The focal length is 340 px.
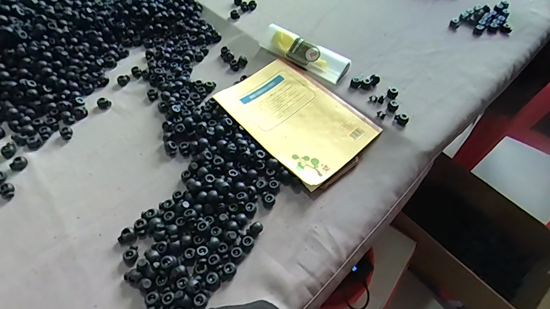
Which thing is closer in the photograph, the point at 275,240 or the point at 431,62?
the point at 275,240

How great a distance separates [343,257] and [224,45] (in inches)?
16.32

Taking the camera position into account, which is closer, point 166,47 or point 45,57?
point 45,57

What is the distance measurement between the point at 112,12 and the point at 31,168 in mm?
320

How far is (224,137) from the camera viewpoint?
0.472m

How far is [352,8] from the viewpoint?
65.6 cm

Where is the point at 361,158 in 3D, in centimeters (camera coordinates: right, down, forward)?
(11.8, 0.6, 46.6)

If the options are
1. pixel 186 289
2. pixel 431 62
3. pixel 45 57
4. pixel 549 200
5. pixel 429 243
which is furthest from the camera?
pixel 549 200

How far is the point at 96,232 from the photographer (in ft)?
1.291

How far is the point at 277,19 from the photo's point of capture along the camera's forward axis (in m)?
0.639

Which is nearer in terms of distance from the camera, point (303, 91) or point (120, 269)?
point (120, 269)

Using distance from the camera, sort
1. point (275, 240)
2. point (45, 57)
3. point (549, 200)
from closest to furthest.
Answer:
1. point (275, 240)
2. point (45, 57)
3. point (549, 200)

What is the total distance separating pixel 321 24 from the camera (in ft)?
2.085

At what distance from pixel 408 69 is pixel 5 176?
0.601m

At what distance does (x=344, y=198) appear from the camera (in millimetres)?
432

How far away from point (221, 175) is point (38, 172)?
0.239m

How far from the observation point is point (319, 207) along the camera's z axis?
424 millimetres

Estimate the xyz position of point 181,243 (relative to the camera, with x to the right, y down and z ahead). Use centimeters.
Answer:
(-10.5, 9.9, 37.8)

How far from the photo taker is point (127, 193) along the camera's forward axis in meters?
0.427

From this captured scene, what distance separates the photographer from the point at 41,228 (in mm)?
392

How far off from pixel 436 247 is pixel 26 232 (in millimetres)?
750

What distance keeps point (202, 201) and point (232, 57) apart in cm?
28.4

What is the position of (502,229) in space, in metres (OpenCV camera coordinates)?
(0.545, 0.181, 0.812)
